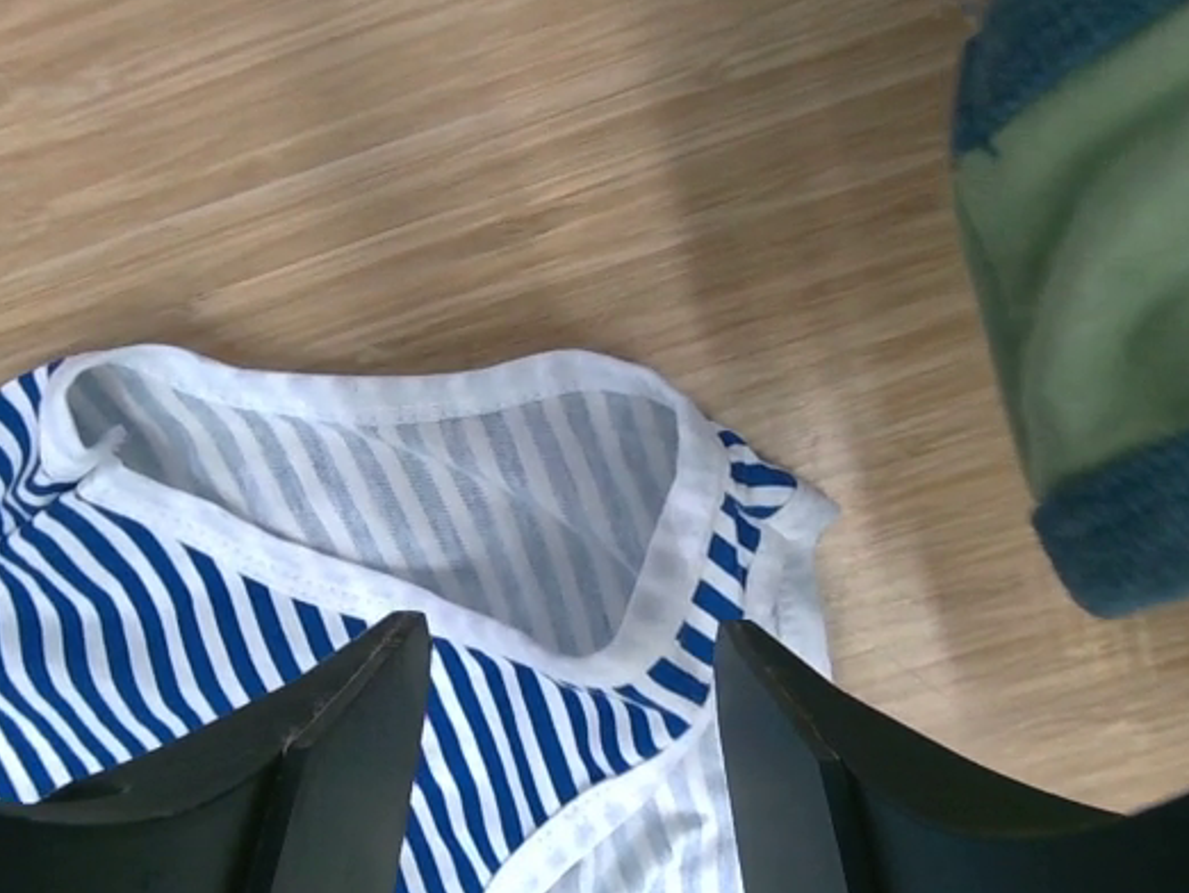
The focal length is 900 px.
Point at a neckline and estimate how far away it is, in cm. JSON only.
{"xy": [292, 568], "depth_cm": 21.3}
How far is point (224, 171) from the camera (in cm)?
19.1
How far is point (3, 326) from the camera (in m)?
0.200
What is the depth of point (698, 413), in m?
0.198
